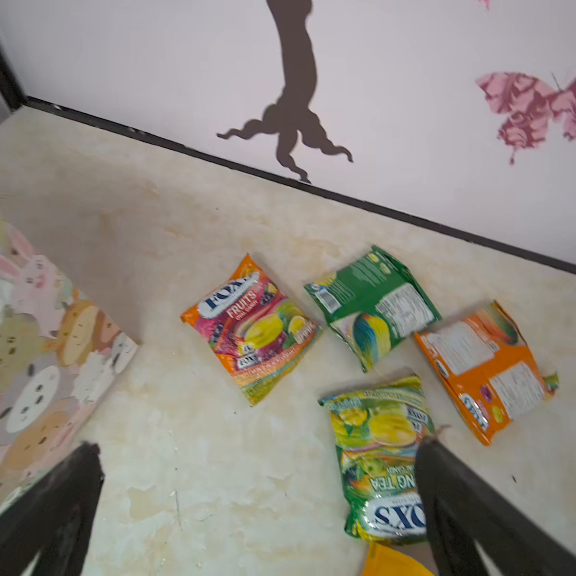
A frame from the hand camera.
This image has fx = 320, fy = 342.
lateral correction for the orange chips pack at (478, 353):
Right
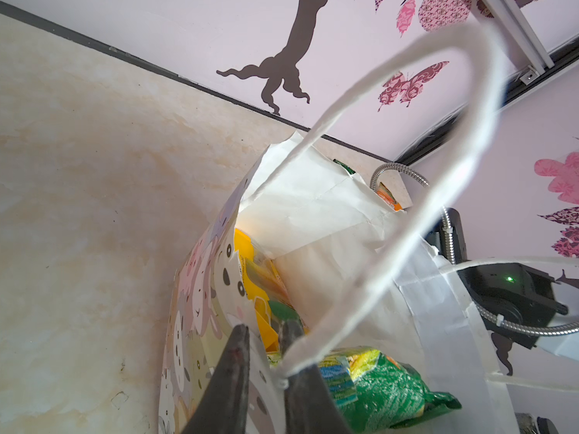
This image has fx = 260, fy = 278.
lateral correction for the green packet at (379, 391):
Right
